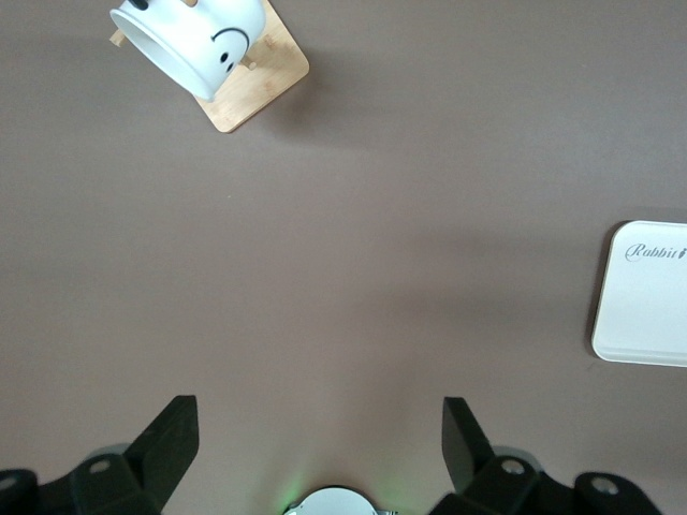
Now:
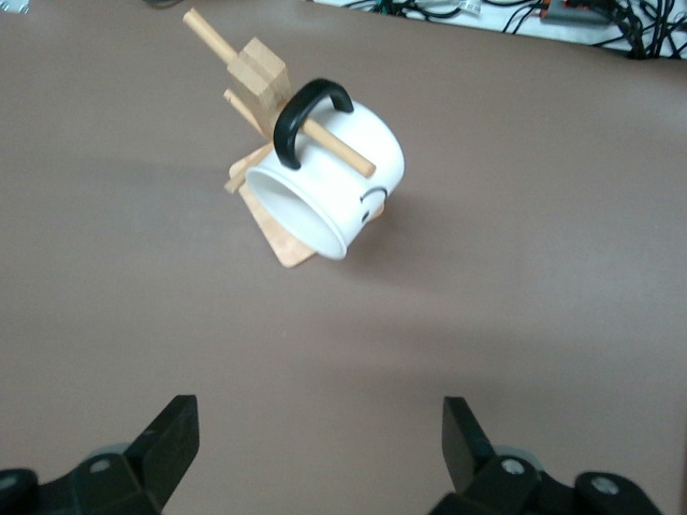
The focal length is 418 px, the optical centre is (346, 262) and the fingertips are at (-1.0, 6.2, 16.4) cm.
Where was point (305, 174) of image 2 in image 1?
[153, 14]
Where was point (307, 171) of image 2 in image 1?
[155, 10]
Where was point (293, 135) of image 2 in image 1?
out of view
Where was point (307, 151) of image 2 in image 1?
out of view
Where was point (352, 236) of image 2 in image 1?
[217, 75]
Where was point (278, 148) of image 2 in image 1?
out of view
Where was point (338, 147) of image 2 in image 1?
out of view
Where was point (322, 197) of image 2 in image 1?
[171, 35]
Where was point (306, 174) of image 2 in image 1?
[154, 14]
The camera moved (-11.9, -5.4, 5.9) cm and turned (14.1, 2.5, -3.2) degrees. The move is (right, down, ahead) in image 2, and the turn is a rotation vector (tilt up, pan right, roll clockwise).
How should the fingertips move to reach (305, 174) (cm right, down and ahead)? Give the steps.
Match in image 1: (153, 14)
Lens distortion: small
With the camera's turn undone = (153, 14) rotated by (-14.1, -2.5, 3.2) degrees = (163, 125)
Shift in x = 163 - 305 = -142 px
Pixels from centre = 163 - 346 = -183 px
Depth = (focal length * move right - pixels from centre * move ahead) / shift = (418 * (-11.9) - (-183) * 5.9) / (-142) = (-4974.2 - (-1079.7)) / (-142) = -3894.5 / (-142) = 27.4 cm
Right of the camera = (x - centre x) * depth / focal length = (305 - 346) * 27.4 / 418 = -2.7 cm
Down from the camera = (y - centre y) * depth / focal length = (174 - 262) * 27.4 / 418 = -5.8 cm
From the fingertips = (right, down, depth) - fingertips = (-2.7, -5.8, 27.4) - (-1.0, 6.2, 16.4) = (-1.7, -12.0, 11.0) cm
Between the fingers? no
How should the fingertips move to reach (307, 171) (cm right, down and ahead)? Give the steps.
Match in image 1: (155, 10)
Lens distortion: small
With the camera's turn undone = (155, 10) rotated by (-14.1, -2.5, 3.2) degrees = (165, 122)
Shift in x = 165 - 307 = -142 px
Pixels from centre = 165 - 346 = -181 px
Depth = (focal length * move right - pixels from centre * move ahead) / shift = (418 * (-11.9) - (-181) * 5.9) / (-142) = (-4974.2 - (-1067.9)) / (-142) = -3906.3 / (-142) = 27.5 cm
Right of the camera = (x - centre x) * depth / focal length = (307 - 346) * 27.5 / 418 = -2.6 cm
Down from the camera = (y - centre y) * depth / focal length = (171 - 262) * 27.5 / 418 = -6.0 cm
From the fingertips = (right, down, depth) - fingertips = (-2.6, -6.0, 27.5) - (-1.0, 6.2, 16.4) = (-1.6, -12.2, 11.1) cm
Between the fingers? no
